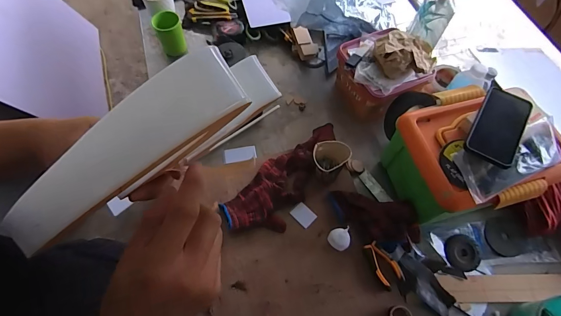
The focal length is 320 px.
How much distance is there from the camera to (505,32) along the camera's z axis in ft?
3.306

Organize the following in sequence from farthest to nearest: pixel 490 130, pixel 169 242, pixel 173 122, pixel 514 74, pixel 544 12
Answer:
pixel 544 12 > pixel 514 74 > pixel 490 130 > pixel 169 242 > pixel 173 122

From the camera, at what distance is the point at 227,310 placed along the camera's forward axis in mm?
622

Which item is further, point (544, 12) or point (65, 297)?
point (544, 12)

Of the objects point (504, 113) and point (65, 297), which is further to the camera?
point (504, 113)

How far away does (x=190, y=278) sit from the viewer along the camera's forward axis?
0.790ft

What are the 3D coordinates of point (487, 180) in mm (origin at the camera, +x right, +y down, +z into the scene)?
(360, 40, 550)

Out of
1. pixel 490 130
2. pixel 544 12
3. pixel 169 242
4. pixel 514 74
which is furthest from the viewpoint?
pixel 544 12

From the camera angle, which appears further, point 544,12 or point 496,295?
point 544,12

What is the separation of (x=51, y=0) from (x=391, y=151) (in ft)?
6.146

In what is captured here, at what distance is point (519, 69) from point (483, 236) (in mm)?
524

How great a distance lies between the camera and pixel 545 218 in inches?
26.33

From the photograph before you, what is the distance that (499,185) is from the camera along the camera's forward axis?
54.7 centimetres

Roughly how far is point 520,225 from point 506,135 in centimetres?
25.7

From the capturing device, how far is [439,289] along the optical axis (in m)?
0.631

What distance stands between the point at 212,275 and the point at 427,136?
50.6cm

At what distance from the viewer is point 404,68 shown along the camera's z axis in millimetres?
716

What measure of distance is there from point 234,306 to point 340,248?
0.792 ft

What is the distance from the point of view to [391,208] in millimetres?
673

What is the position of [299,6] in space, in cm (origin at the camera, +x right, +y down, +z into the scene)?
(4.8, -37.2, 77.9)

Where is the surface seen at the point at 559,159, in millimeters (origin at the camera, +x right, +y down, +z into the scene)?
(508, 3, 576)

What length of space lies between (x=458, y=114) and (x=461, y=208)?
0.201 metres

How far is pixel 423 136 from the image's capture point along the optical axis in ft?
1.991
